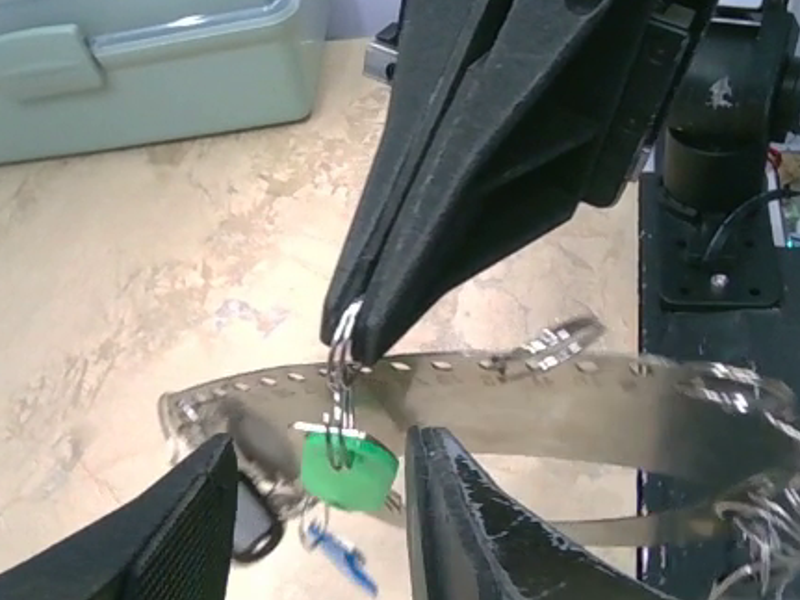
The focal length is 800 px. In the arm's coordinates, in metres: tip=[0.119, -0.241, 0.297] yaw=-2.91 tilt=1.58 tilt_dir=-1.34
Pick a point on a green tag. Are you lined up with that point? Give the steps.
Green tag: at (353, 487)
Going straight down, the gripper lands at: (344, 468)
Offset right in the image ≈ 0.000 m
Offset up in the image ≈ 0.000 m
Image right, in the arm's axes = (cos(yaw), sin(yaw)) = (cos(-2.91), sin(-2.91)) = (-0.973, -0.230)
Image up, in the arm's axes = (-sin(yaw), cos(yaw)) = (0.230, -0.973)
Move = offset right × image right + offset up × image up = 0.000 × (-0.973, -0.230) + 0.000 × (0.230, -0.973) = (0.000, 0.000) m
Goal = tip + move = (0.119, -0.241) + (0.000, 0.000) = (0.119, -0.241) m
Distance to move = √(0.000² + 0.000²) = 0.000 m
Lined up (within 0.02 m)? 0.000 < 0.02, so yes
